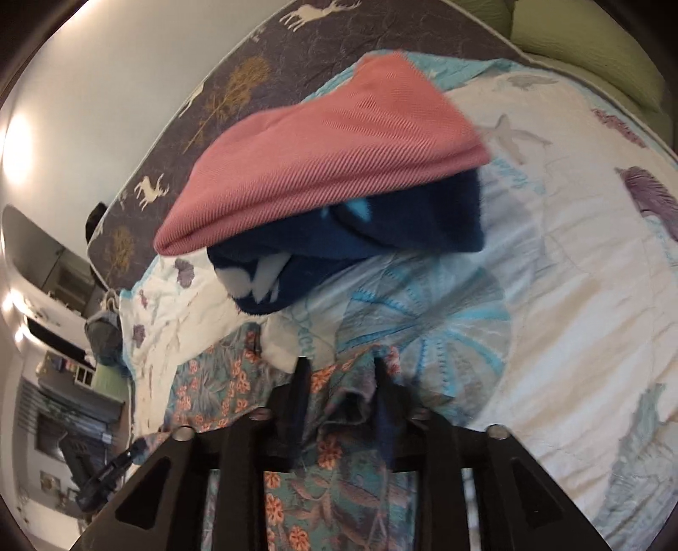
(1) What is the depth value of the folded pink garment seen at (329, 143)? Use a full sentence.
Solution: Relative to the camera, the folded pink garment seen at (329, 143) sits at a depth of 11.0 centimetres.
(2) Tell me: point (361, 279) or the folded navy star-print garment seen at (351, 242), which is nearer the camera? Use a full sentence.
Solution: Of the folded navy star-print garment seen at (351, 242) and point (361, 279), the one nearer the lens is the folded navy star-print garment seen at (351, 242).
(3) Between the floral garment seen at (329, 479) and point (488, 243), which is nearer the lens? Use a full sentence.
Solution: Of point (488, 243) and the floral garment seen at (329, 479), the camera is closer to the floral garment seen at (329, 479).
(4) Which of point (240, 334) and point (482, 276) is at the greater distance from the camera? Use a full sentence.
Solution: Of the two, point (240, 334) and point (482, 276), the farther is point (240, 334).
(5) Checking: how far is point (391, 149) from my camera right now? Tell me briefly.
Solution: The distance between the lens and point (391, 149) is 10.3 centimetres.
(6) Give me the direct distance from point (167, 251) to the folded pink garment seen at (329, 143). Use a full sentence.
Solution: Point (167, 251) and the folded pink garment seen at (329, 143) are 11.1 centimetres apart.
